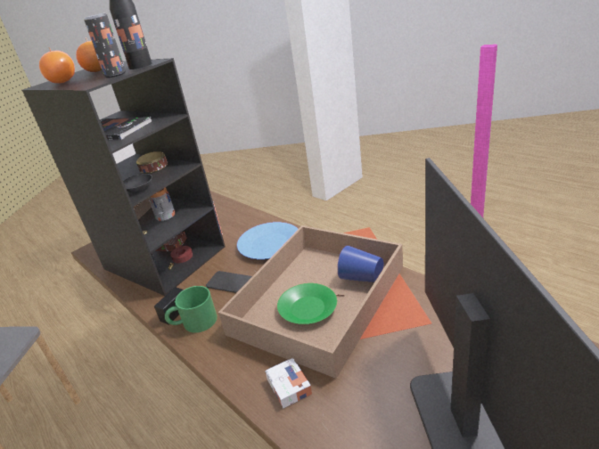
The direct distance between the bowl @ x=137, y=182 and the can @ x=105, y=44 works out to 14.2 inches.
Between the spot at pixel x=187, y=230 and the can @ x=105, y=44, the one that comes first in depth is the can @ x=105, y=44.
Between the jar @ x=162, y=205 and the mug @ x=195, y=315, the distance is 14.8 inches.
